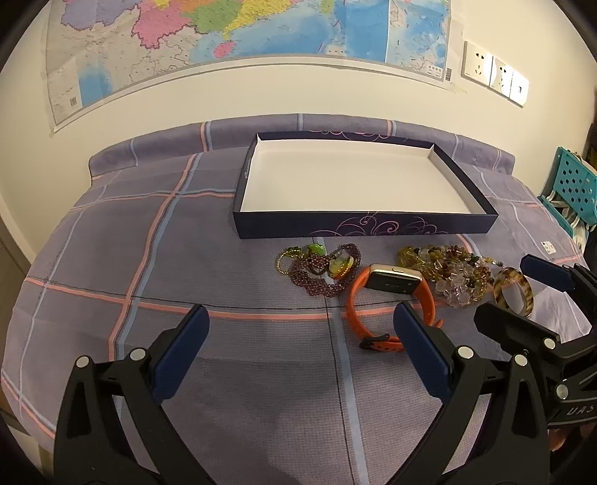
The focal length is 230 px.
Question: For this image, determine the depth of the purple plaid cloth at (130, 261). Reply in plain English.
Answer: It's about 18.1cm away.

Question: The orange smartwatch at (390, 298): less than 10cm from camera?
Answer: no

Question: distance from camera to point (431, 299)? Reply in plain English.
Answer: Estimated at 14.5cm.

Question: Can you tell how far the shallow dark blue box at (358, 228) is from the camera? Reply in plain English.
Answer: Approximately 20.4cm.

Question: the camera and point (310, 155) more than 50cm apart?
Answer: no

